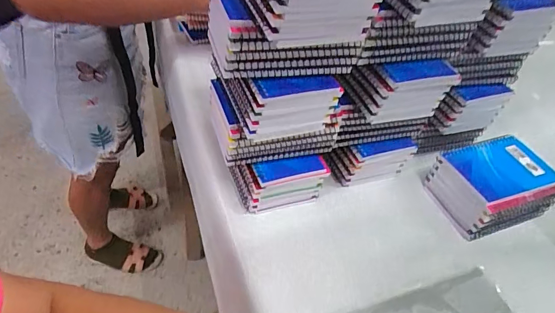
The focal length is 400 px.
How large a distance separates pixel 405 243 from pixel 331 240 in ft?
0.283

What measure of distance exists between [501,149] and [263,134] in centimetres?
32.6

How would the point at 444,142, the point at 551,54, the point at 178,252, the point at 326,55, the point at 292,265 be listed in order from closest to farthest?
the point at 326,55, the point at 292,265, the point at 444,142, the point at 551,54, the point at 178,252

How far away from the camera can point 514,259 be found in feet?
1.596

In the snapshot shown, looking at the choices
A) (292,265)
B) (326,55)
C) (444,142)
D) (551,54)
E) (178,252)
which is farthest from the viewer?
(178,252)

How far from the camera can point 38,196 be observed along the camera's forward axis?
1.234 meters

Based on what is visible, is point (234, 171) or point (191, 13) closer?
point (234, 171)

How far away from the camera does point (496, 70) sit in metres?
0.503

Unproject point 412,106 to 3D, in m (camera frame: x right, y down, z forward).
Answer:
(0.144, -0.054, 0.438)

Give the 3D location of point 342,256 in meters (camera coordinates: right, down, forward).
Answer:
(0.071, 0.111, 0.453)

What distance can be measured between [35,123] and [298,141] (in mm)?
553

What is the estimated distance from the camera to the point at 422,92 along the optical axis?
42.3 centimetres

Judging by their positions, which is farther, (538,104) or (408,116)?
(538,104)

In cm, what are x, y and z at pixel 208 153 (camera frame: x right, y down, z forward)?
(-11.2, -0.5, 62.7)

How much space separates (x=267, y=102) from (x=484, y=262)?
12.48 inches

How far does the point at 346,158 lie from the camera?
0.491 metres

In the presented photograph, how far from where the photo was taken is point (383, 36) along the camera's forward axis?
1.268ft

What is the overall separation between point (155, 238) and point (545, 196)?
103.3cm

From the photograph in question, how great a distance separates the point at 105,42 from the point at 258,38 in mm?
427

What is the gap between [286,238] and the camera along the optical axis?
1.506 ft

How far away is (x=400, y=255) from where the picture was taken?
463mm

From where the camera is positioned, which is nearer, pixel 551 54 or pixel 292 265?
pixel 292 265

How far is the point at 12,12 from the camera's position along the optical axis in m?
0.563
